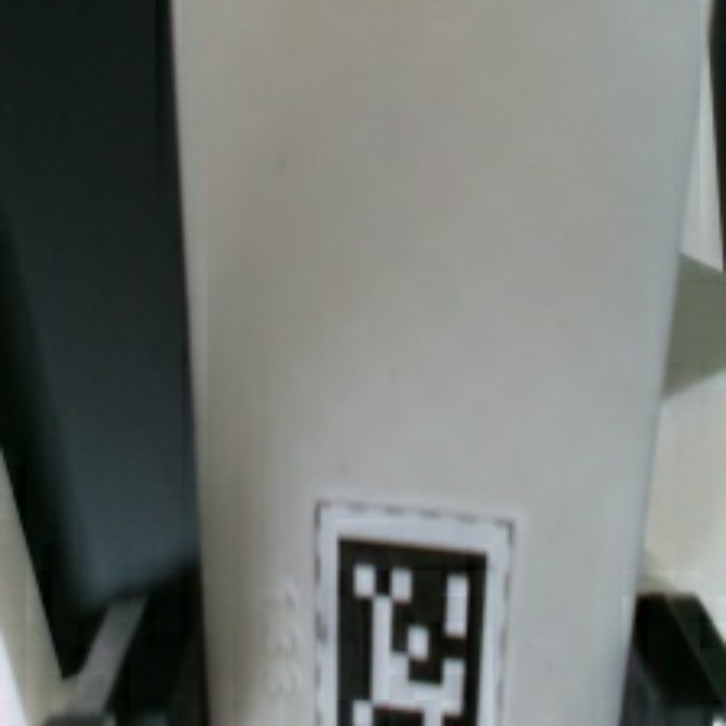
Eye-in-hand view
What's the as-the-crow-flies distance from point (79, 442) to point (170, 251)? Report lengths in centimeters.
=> Close to 8.1 cm.
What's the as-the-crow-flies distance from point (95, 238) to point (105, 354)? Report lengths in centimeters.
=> Close to 3.5 cm.
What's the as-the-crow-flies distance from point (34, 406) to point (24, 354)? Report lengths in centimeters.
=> Close to 1.7 cm.
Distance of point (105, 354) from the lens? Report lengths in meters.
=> Maybe 0.275 m.
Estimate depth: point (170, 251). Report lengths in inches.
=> Its depth is about 10.5 in.
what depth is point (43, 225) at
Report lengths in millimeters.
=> Approximately 265 mm.
